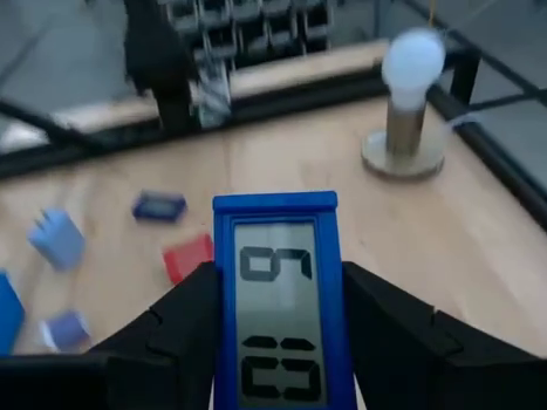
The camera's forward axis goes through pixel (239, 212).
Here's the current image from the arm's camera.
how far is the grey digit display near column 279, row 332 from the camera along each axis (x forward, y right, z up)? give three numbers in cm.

(9.6, 1.0, -3.1)

